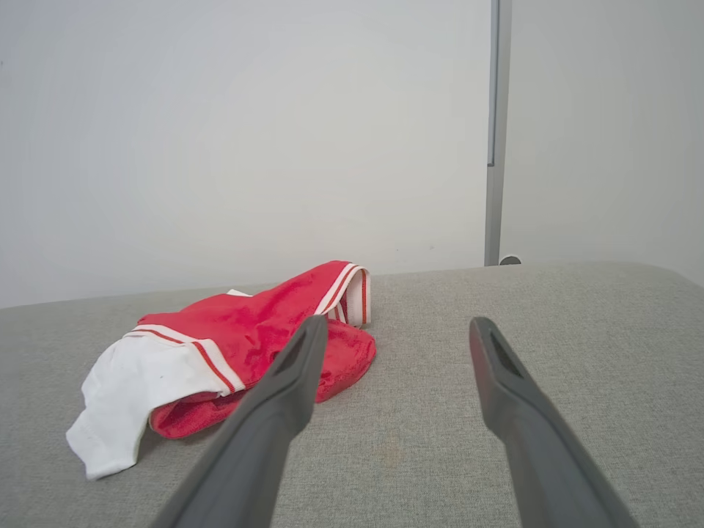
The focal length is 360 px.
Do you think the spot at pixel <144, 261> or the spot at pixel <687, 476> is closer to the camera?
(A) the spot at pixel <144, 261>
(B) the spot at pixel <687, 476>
B

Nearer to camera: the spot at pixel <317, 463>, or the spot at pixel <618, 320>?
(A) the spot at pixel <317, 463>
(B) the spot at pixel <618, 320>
A

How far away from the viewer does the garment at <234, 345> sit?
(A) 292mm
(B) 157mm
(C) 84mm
A

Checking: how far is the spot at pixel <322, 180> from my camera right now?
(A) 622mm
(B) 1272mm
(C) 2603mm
A

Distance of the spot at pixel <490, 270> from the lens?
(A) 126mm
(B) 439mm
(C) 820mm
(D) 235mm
B

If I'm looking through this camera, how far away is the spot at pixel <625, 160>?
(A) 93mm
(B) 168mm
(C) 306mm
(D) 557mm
D

